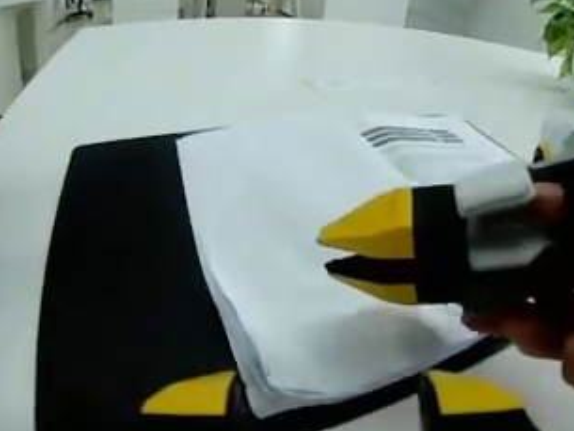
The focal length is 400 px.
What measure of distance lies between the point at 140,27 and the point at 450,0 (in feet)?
9.86

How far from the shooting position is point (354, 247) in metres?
0.19

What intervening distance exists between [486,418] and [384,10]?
3.17 metres

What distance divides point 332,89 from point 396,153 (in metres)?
0.21

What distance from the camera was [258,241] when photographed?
27.6cm

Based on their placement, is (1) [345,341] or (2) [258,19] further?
(2) [258,19]

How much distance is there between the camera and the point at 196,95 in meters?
0.49

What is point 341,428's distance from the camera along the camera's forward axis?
17.4 centimetres

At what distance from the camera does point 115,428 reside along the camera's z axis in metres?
0.16

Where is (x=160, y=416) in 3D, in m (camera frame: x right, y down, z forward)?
(-0.032, 0.049, 0.085)

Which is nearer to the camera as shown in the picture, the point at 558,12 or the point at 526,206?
the point at 526,206

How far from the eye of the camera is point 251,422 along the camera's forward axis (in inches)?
6.85

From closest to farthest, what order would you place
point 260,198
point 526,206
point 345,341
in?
point 526,206
point 345,341
point 260,198

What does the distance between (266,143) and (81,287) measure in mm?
228

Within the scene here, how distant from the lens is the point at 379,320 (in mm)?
223

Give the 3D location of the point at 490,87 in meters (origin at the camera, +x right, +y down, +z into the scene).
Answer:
(0.392, -0.249, 0.669)

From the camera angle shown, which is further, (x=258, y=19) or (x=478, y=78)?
(x=258, y=19)

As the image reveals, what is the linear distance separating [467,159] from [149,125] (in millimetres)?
347

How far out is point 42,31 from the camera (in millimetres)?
2514

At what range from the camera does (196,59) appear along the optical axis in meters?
0.63

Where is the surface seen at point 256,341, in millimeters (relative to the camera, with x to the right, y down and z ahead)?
(-18, 69, 210)

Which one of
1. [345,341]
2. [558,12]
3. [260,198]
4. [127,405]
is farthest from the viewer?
[558,12]

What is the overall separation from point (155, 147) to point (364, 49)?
1.870 ft
